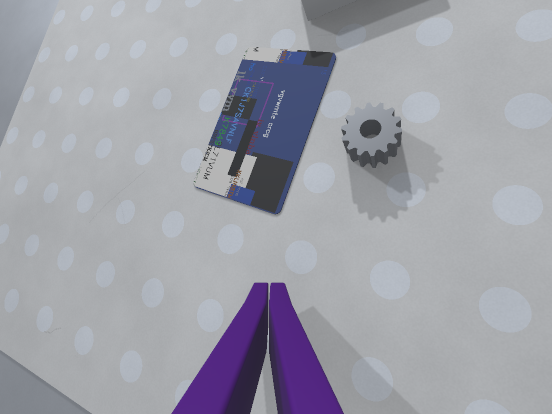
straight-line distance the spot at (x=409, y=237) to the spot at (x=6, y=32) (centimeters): 40.3
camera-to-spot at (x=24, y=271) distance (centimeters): 19.4
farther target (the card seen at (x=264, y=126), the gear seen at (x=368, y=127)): card
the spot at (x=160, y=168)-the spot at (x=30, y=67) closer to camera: spot at (x=160, y=168)
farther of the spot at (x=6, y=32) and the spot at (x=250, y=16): spot at (x=6, y=32)
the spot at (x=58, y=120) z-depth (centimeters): 21.7
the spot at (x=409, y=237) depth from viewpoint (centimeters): 11.7
